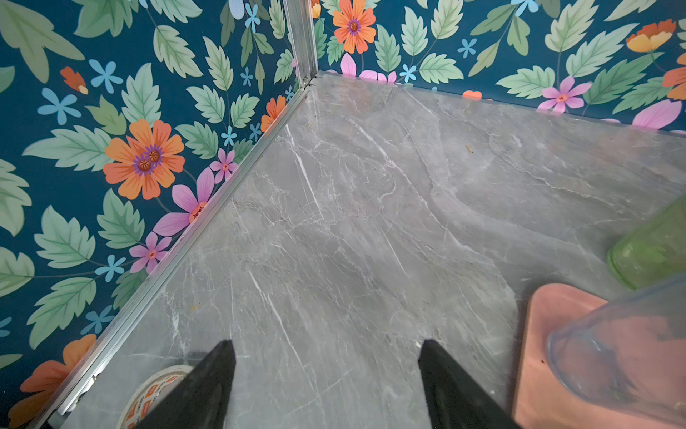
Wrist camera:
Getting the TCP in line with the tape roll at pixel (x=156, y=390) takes 7 in left and 6 in down.
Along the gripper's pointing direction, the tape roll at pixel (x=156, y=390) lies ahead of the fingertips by 3 in.
